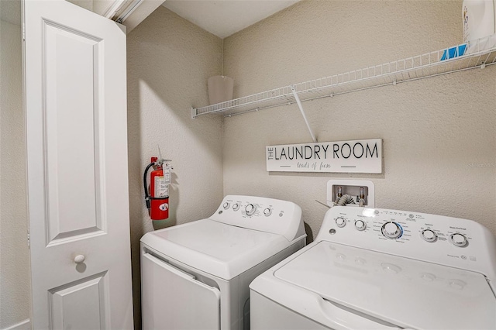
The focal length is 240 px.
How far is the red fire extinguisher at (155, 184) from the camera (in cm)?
150.3
